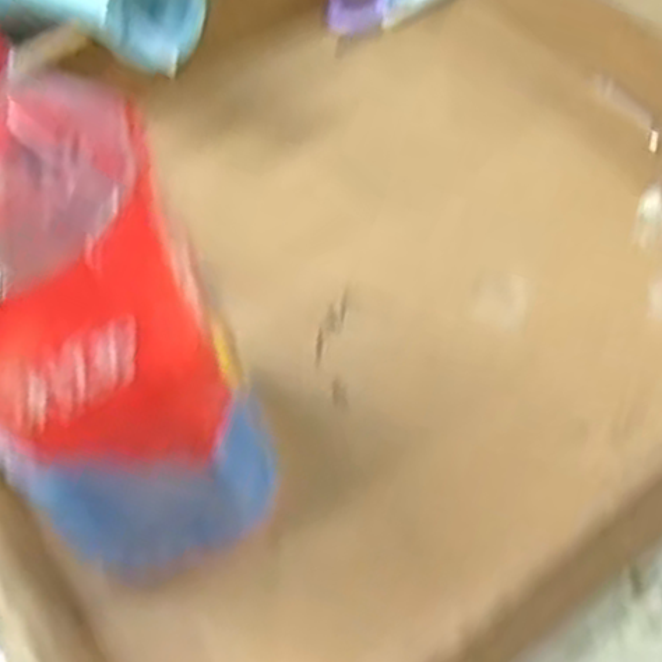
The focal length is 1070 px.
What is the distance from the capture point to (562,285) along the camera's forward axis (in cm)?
46.9

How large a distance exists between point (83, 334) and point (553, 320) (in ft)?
0.701

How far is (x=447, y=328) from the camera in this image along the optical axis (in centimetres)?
46.7

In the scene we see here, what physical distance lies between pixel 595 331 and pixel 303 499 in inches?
5.38

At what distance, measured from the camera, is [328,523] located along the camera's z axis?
0.428 metres

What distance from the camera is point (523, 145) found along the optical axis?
527mm

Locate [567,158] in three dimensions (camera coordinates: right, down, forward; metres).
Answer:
(0.116, -0.084, 0.514)

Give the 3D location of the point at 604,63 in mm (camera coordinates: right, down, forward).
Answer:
(140, -137, 530)

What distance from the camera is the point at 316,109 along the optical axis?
22.03 inches

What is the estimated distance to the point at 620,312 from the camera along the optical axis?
452mm

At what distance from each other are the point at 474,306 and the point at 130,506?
0.170m

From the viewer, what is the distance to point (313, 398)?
456 mm

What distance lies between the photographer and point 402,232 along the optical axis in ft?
1.662

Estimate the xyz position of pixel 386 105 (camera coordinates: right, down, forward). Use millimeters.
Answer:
(29, -119, 562)

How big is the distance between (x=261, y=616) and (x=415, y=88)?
28.7 centimetres

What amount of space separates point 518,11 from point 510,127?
0.289 feet

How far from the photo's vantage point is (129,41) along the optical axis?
0.506 metres

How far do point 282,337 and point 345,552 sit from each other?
3.99 inches
